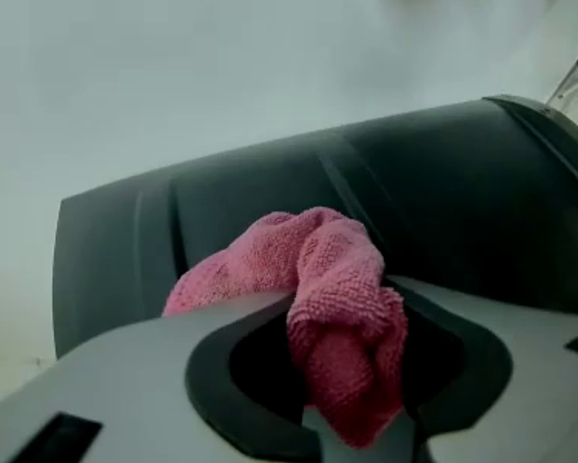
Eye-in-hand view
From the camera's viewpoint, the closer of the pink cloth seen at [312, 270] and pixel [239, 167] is the pink cloth seen at [312, 270].
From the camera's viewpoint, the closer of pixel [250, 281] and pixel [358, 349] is pixel [358, 349].
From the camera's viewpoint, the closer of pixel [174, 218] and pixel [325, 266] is pixel [325, 266].
